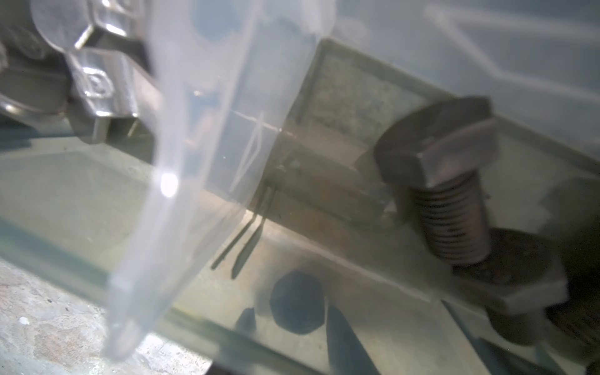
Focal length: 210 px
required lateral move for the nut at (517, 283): right
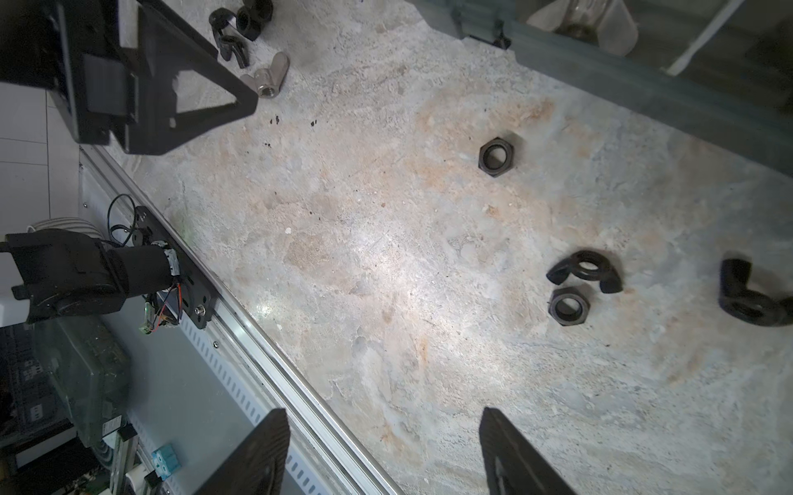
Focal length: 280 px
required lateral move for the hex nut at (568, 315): right
